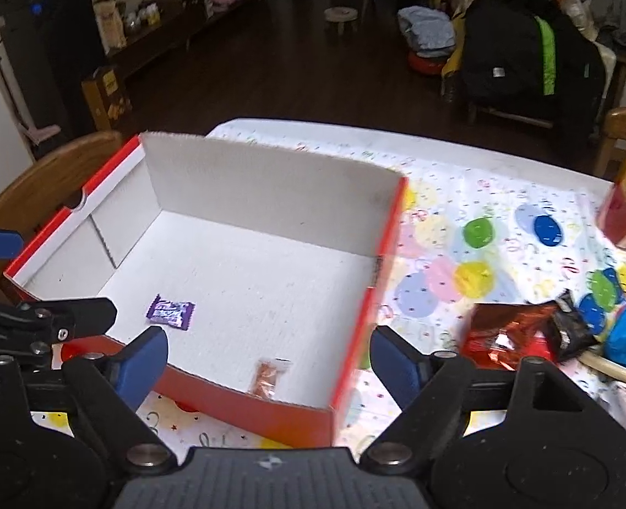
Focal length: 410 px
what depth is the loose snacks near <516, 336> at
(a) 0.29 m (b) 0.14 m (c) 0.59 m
a
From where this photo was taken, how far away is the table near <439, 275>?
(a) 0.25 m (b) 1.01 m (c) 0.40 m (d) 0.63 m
c
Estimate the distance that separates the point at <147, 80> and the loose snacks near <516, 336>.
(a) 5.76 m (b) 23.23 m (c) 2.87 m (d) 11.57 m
c
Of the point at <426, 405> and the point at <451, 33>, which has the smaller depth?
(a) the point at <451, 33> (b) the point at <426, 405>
b
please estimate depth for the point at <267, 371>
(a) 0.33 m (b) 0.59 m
a
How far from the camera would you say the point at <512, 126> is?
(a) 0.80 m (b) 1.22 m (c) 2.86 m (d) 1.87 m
d
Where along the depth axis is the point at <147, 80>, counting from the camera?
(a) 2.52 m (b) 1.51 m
a
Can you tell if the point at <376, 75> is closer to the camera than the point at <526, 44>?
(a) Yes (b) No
b
